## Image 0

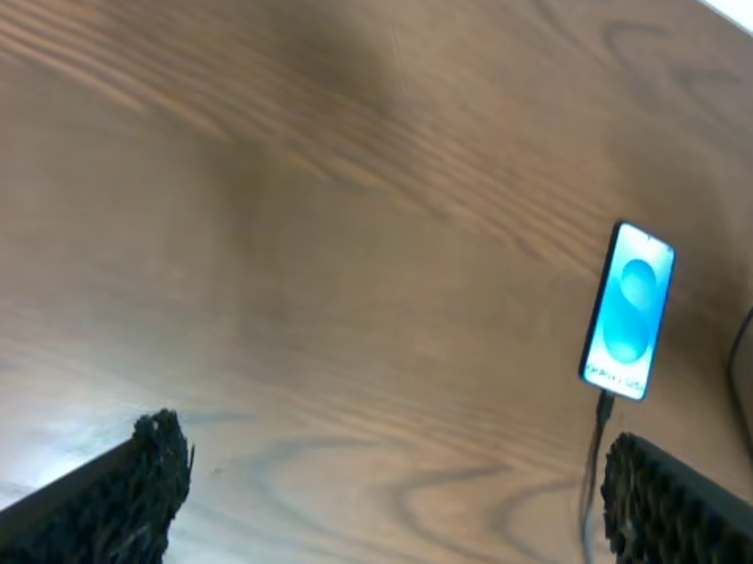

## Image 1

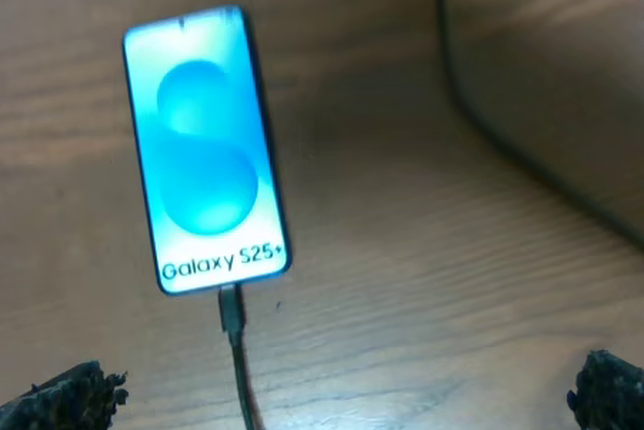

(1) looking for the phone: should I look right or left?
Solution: Left.
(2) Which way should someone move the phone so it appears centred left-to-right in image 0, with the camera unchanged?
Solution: Left.
